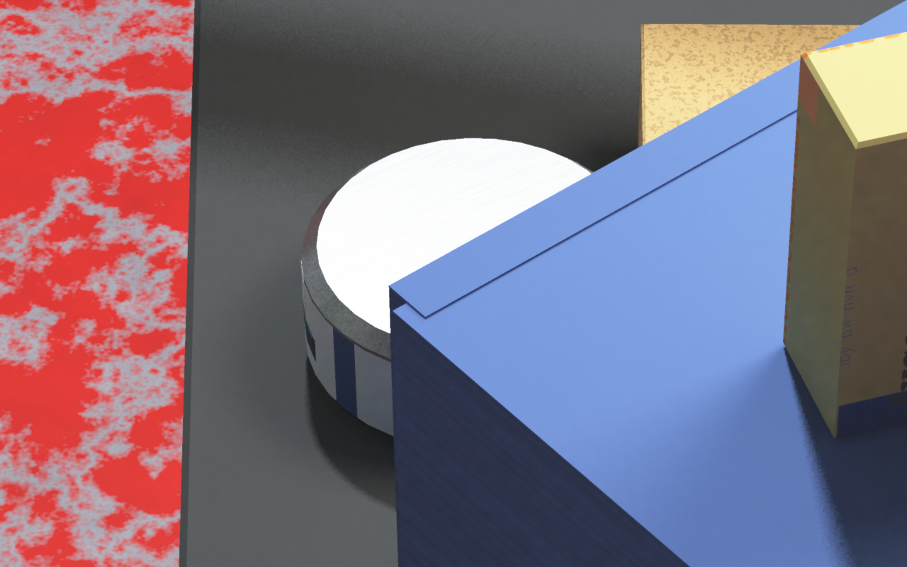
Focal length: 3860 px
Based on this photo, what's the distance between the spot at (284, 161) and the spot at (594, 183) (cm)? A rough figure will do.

About 26 centimetres.

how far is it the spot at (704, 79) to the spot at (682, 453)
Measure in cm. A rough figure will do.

About 28 centimetres.

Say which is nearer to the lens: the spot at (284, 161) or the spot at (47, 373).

The spot at (284, 161).

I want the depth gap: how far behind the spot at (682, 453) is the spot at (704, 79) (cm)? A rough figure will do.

About 26 centimetres.

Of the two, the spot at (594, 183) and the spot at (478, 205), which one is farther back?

The spot at (478, 205).

